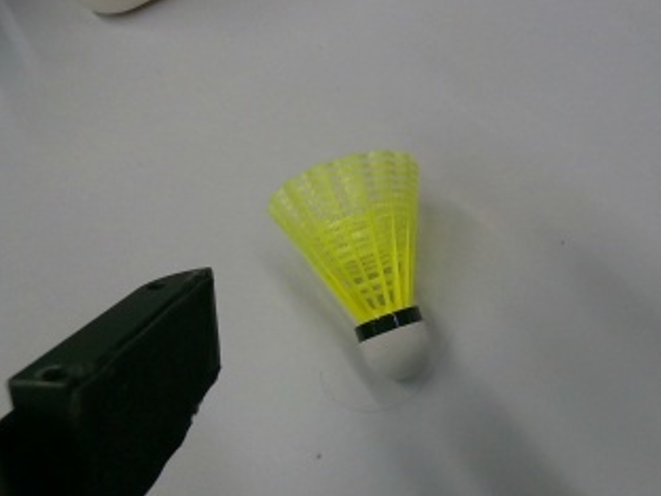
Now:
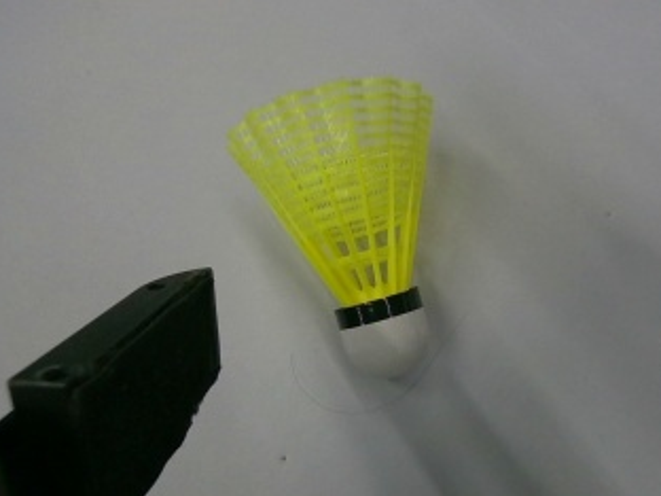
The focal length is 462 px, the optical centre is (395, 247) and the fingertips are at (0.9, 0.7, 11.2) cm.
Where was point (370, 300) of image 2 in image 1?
[382, 315]
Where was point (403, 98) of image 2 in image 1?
[397, 164]
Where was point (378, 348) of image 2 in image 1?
[390, 352]
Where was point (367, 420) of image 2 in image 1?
[385, 417]
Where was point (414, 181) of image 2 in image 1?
[409, 224]
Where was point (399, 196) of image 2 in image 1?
[399, 234]
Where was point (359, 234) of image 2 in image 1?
[370, 265]
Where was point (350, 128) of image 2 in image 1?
[361, 187]
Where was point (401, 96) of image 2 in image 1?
[395, 163]
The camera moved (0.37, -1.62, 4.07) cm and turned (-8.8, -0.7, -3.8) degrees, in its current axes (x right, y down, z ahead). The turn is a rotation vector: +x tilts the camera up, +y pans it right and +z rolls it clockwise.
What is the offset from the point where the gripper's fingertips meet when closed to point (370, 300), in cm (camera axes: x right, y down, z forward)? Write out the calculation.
Match in image 1: (382, 315)
Lens distortion: small
Corrected for the turn = (382, 315) rotated by (8.8, 0.7, 3.8) degrees = (386, 243)
Shift in y = 243 - 300 = -57 px
Pixels from centre = 243 - 247 = -4 px
Depth = (focal length · move down - pixels from centre · move ahead) / shift = (462 · (-1.62) - (-4) · 4.07) / (-57) = (-748.44 - (-16.28)) / (-57) = -732.16 / (-57) = 12.8 cm
Right of the camera = (x - centre x) · depth / focal length = (370 - 395) · 12.8 / 462 = -0.7 cm
Down from the camera = (y - centre y) · depth / focal length = (300 - 247) · 12.8 / 462 = 1.5 cm
From the fingertips = (right, down, depth) - fingertips = (-0.7, 1.5, 12.8) - (0.9, 0.7, 11.2) = (-1.6, 0.8, 1.6) cm
Between the fingers? maybe
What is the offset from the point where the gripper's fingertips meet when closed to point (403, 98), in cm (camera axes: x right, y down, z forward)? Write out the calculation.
Match in image 1: (397, 164)
Lens distortion: small
Corrected for the turn = (397, 164) rotated by (8.8, 0.7, 3.8) degrees = (411, 89)
Shift in y = 89 - 98 = -9 px, too small to triangulate
Estimated depth ≈ 12.4 cm
Right of the camera = (x - centre x) · depth / focal length = (403 - 395) · 12.4 / 462 = 0.2 cm
Down from the camera = (y - centre y) · depth / focal length = (98 - 247) · 12.4 / 462 = -4.0 cm
From the fingertips = (right, down, depth) - fingertips = (0.2, -4.0, 12.4) - (0.9, 0.7, 11.2) = (-0.7, -4.7, 1.2) cm
Between the fingers? no
